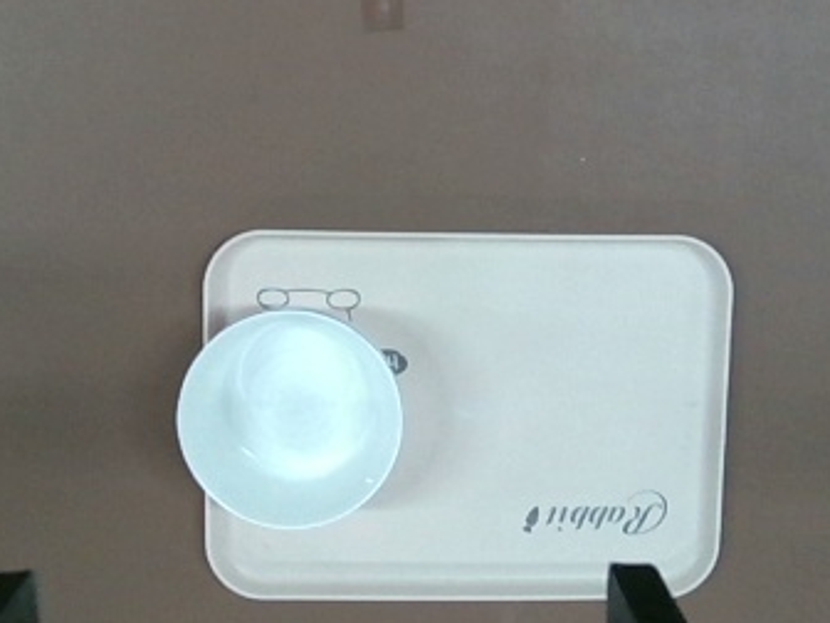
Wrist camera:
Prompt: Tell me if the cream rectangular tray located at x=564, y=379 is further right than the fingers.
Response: Yes

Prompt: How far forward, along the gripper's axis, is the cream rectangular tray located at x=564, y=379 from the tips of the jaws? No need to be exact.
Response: 0.40 metres

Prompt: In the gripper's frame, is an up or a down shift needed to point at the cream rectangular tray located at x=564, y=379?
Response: Down

